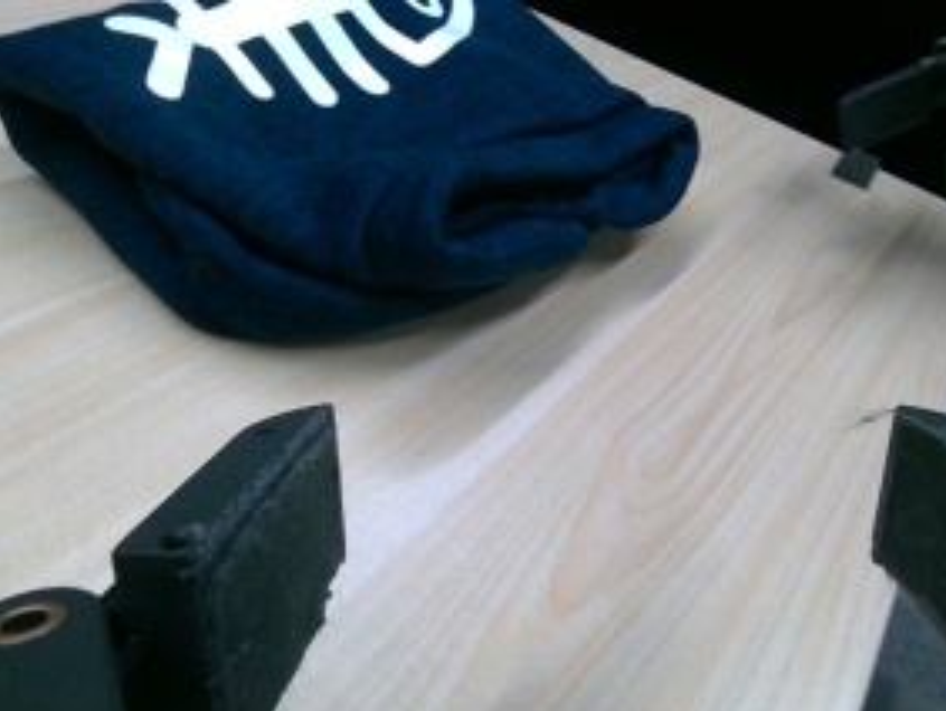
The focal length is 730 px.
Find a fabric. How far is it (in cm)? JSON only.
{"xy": [337, 159], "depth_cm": 20.6}
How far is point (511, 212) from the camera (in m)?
0.218
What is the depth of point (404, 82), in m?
0.255
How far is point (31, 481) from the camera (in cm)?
16.1
